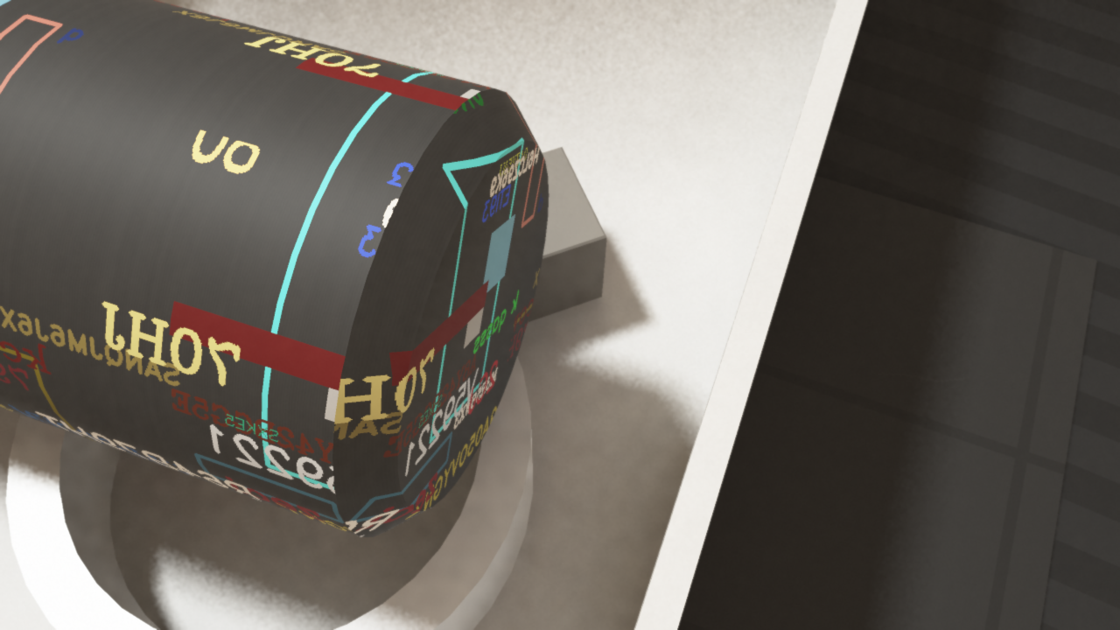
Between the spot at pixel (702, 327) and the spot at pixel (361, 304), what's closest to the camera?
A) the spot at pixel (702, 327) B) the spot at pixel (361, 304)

B

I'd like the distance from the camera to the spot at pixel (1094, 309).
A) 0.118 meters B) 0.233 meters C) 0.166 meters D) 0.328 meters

B

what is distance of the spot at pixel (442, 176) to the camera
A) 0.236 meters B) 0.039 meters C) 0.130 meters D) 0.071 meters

C

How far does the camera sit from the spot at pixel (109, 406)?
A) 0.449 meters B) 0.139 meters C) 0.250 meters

B

